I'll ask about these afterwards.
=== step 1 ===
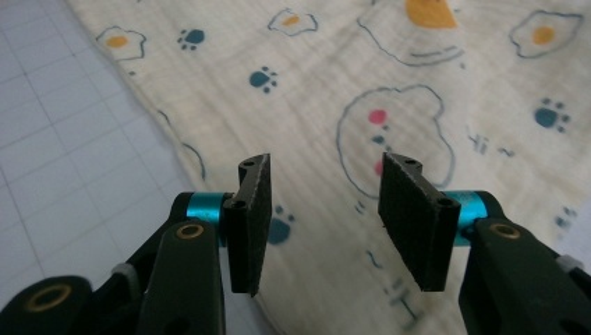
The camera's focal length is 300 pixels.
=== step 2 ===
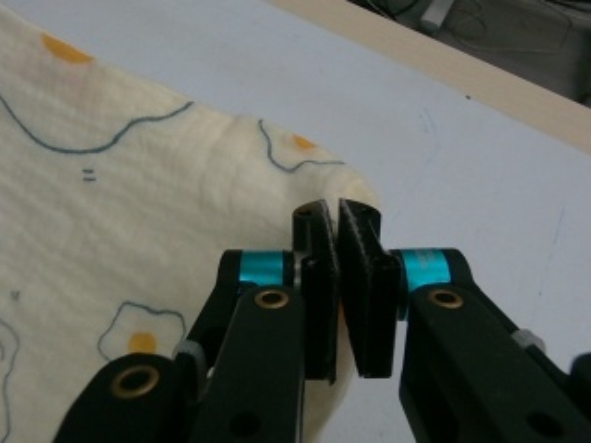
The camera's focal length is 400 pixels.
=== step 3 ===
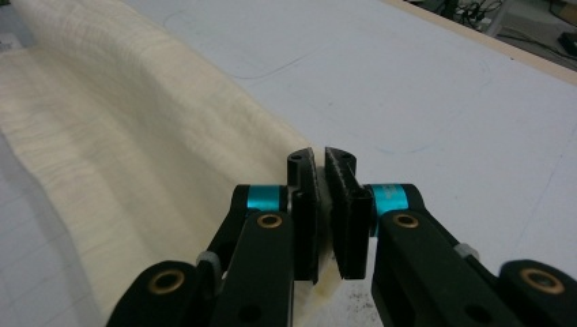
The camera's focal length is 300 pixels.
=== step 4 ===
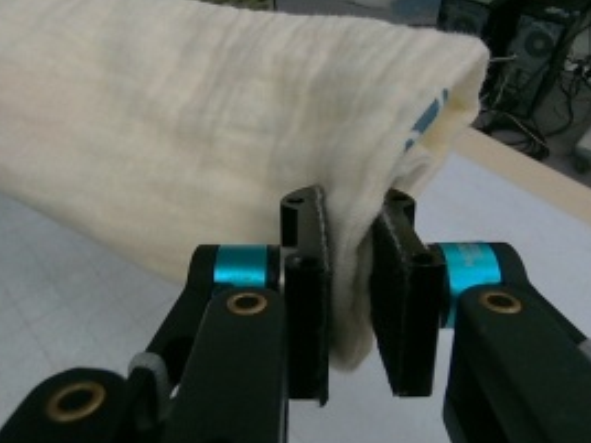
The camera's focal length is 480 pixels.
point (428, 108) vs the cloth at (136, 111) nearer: point (428, 108)
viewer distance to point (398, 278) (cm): 8.0
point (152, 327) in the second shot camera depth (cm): 11.2
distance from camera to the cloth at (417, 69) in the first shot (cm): 16.5
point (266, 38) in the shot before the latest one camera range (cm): 28.5
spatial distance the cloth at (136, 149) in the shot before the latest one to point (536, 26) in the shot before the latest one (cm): 235.5
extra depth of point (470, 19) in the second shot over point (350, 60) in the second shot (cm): 123.1
